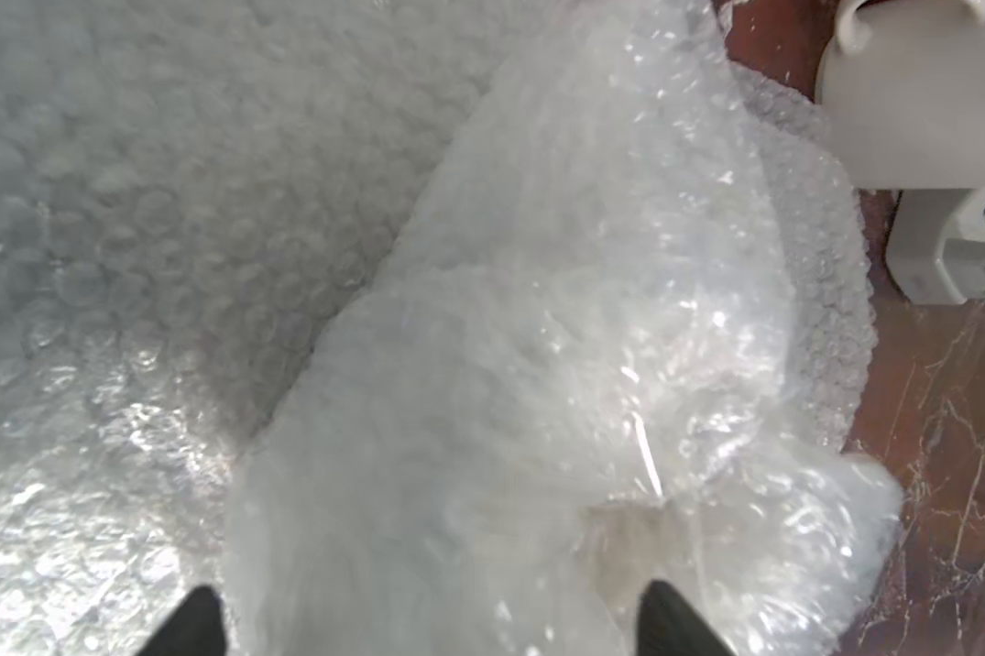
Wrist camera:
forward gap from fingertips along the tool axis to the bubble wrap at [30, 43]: 3.1 inches
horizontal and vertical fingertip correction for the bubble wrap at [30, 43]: left by 3.4 inches and up by 2.6 inches
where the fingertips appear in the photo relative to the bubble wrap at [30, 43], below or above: below
